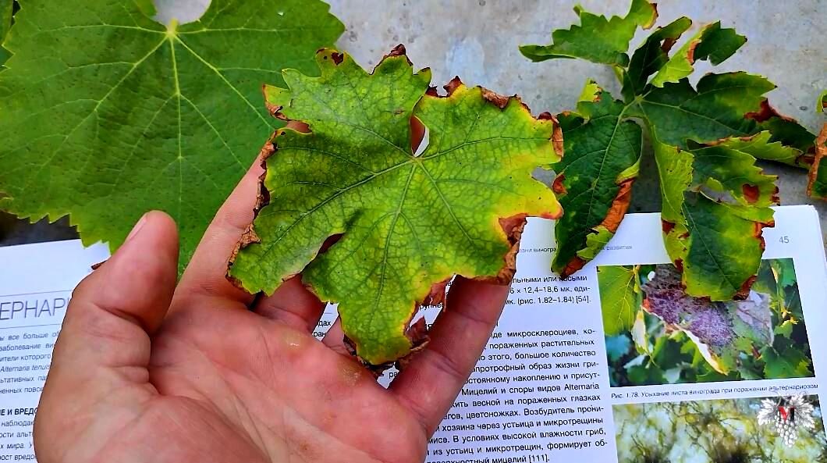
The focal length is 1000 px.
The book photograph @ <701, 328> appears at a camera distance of 32.2 cm.
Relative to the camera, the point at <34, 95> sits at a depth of 31.9 cm.
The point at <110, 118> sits 32.1 cm from the camera.
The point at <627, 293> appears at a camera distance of 32.4 cm.
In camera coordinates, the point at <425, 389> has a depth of 27.9 cm.
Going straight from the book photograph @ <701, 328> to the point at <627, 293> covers 2.6 cm.
